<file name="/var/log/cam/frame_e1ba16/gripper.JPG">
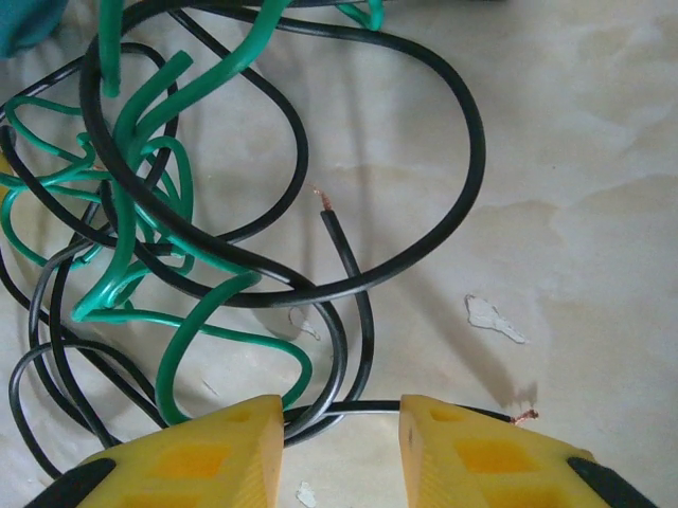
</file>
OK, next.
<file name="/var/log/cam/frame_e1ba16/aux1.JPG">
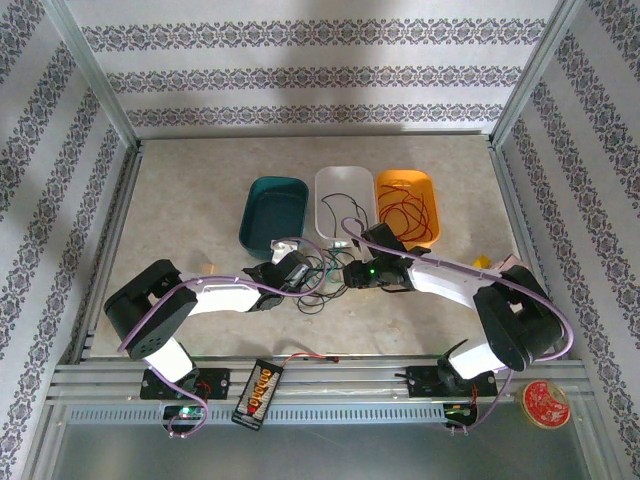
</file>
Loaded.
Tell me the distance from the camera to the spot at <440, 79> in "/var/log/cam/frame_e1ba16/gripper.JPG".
About 10.5cm.
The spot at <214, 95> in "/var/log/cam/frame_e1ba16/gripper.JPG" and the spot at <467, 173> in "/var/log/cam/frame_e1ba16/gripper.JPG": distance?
About 8.3cm.
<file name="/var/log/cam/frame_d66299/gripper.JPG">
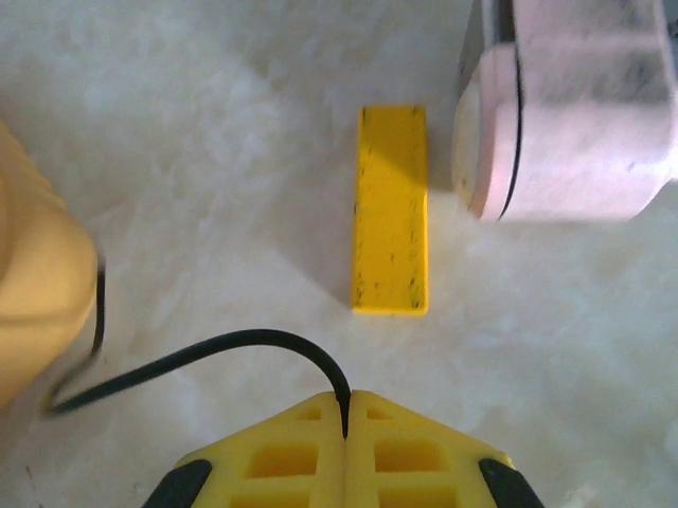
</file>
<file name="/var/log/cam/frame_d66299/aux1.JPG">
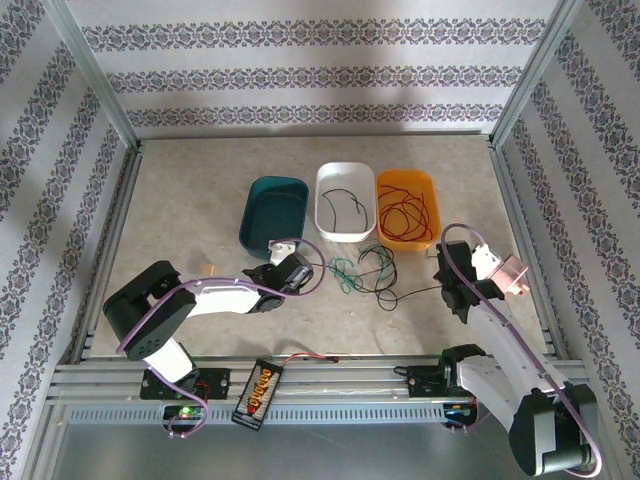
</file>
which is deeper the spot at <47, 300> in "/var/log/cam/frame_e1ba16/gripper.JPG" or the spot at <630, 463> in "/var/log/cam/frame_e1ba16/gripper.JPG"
The spot at <47, 300> in "/var/log/cam/frame_e1ba16/gripper.JPG".
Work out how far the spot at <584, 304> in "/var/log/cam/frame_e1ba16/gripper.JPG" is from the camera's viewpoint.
About 9.6cm.
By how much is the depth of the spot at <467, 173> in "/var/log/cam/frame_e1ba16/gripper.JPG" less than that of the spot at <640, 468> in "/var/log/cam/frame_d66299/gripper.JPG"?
5.1cm.
